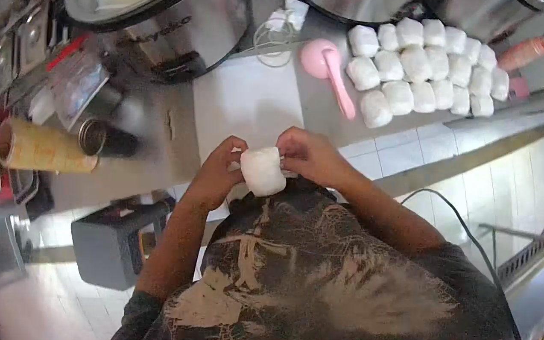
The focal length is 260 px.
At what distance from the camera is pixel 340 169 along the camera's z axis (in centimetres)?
41.0

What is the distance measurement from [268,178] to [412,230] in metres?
0.247

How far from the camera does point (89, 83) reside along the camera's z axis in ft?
1.580

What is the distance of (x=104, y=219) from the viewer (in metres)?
1.018

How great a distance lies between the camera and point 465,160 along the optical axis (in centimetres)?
143.7

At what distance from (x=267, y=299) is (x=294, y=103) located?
0.463 meters

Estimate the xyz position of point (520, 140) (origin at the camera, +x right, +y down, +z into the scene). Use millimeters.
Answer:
(1915, -196, 1340)

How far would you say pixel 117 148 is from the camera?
646mm

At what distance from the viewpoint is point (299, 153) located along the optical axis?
47.1 centimetres

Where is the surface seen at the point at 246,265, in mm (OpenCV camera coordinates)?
(-33, 118, 309)

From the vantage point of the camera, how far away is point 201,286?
0.263 metres

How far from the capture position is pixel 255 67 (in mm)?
599

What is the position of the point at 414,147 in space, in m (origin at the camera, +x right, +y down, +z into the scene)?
(0.859, -0.127, 1.419)

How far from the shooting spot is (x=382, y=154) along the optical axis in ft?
4.641

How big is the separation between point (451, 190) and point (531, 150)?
0.973 meters
